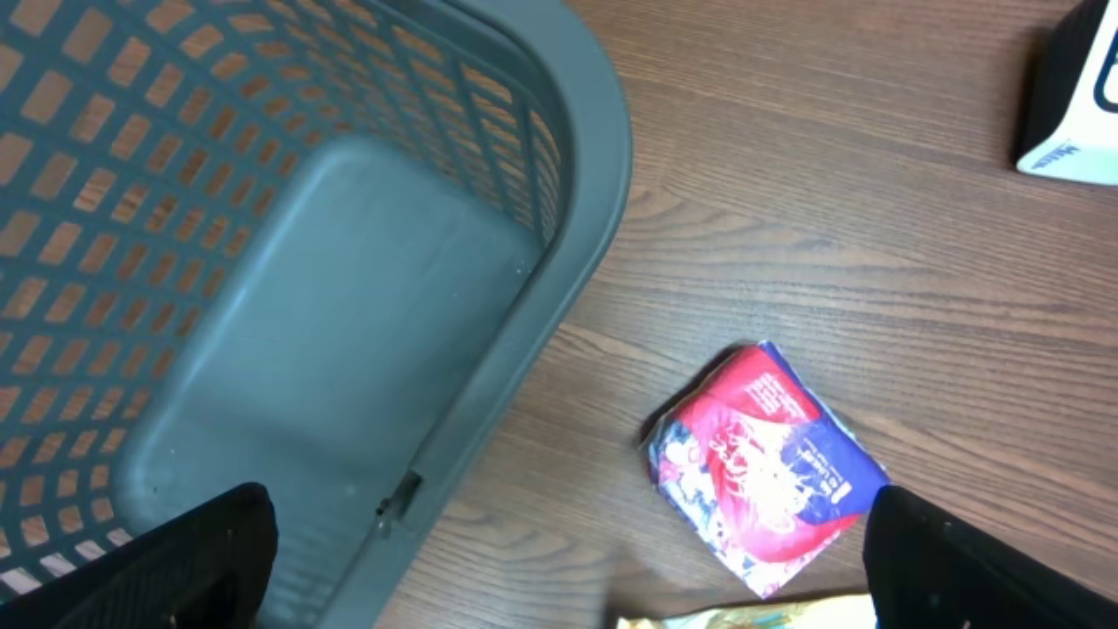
Set the gripper width for the packet @ [766, 474]: how wide is it in centimetres?
=> 12.1 centimeters.
In this picture, how far from the camera is the packet @ [766, 474] in centimetres?
=> 37.6 centimeters.
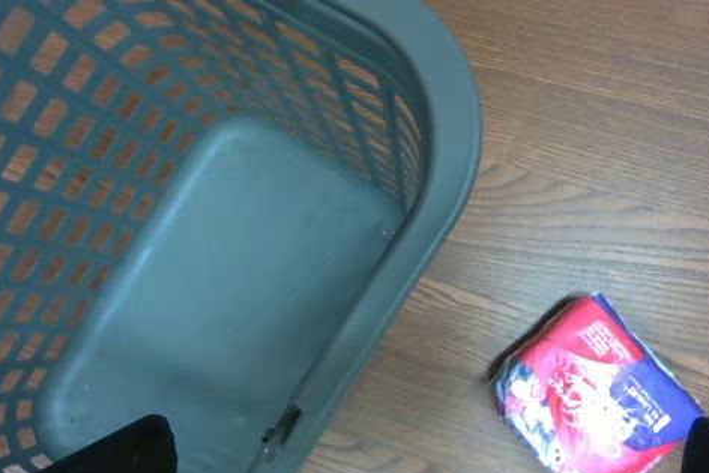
In this picture, how far from the camera is the grey basket @ [211, 150] in centimetres?
=> 45.7 centimeters.
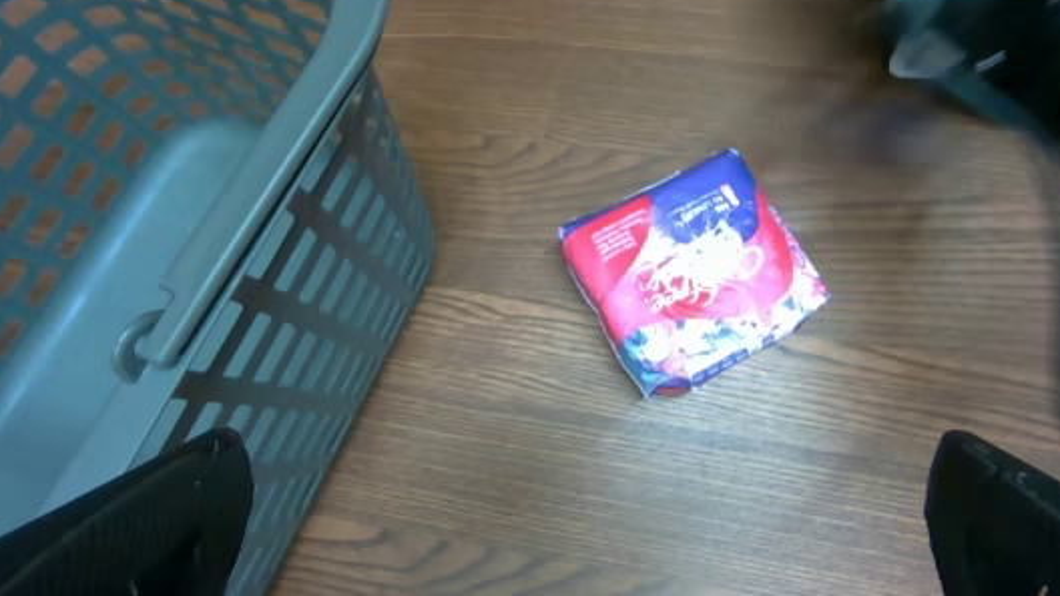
In this picture, how far from the camera is the packet @ [693, 273] in centimetres?
=> 39.9 centimeters.
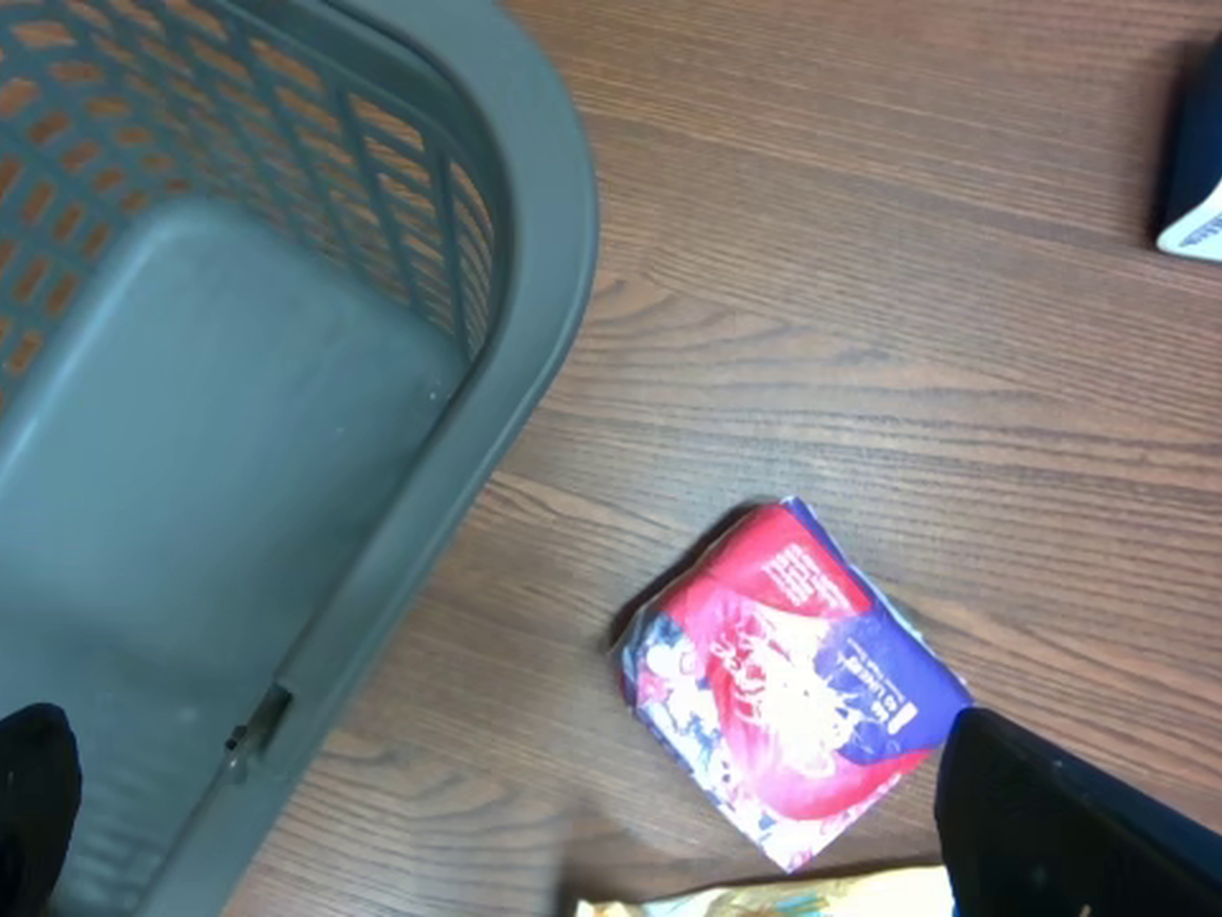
In this picture, how far from the camera is the grey basket @ [138, 255] in centimetres?
=> 45.6 centimeters.
